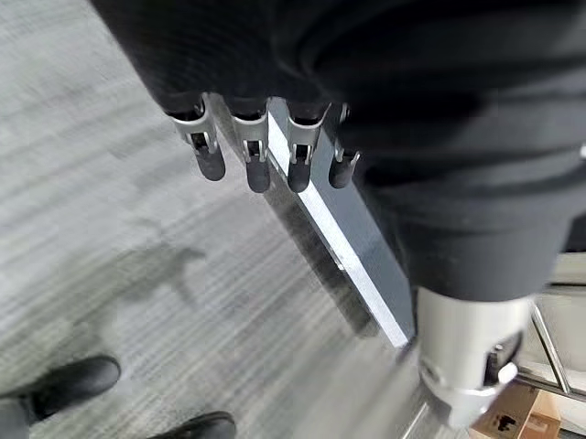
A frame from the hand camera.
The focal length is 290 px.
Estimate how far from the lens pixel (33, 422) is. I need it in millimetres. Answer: 404
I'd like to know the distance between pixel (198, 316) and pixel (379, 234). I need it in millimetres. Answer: 370
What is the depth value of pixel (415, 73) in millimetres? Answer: 49
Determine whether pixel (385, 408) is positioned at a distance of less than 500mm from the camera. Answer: No.
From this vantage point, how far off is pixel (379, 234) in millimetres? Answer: 542
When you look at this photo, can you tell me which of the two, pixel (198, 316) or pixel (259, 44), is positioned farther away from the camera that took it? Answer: pixel (198, 316)
